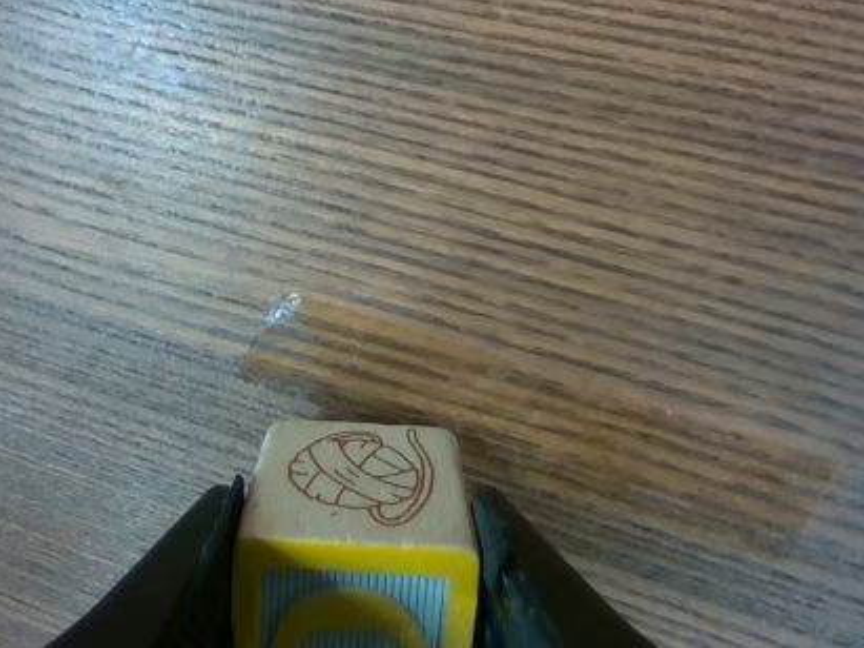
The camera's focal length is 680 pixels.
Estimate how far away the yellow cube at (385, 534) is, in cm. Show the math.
Actual size ≈ 2.8 cm
Opposite edges: (238, 534), (474, 534)
Size in pixels = 474 - 238 = 236 px
Distance from the camera = focal length * actual size / size in pixels = 680 * 2.8 / 236 = 8.1 cm
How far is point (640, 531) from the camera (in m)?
0.107
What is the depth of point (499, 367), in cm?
10.9
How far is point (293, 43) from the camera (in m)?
0.112
